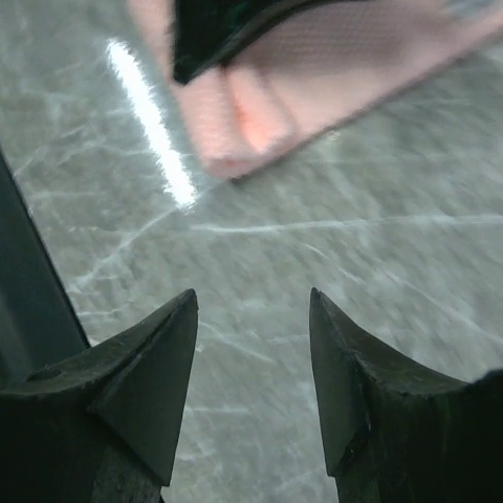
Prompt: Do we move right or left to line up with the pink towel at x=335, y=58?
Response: right

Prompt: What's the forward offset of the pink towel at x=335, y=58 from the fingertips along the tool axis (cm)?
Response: 17.9 cm

